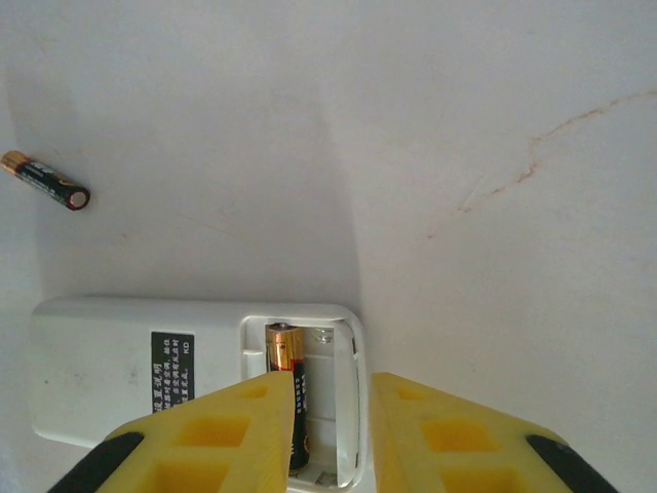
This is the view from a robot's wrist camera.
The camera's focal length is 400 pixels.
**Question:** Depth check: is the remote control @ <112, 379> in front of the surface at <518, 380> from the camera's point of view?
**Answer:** no

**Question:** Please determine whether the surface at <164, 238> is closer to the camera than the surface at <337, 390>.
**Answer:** no

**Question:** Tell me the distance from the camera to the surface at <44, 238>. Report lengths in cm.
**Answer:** 17.3

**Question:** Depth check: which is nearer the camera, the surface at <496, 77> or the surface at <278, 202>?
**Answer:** surface at <496, 77>

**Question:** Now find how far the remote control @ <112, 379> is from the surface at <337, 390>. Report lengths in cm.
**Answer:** 7.9

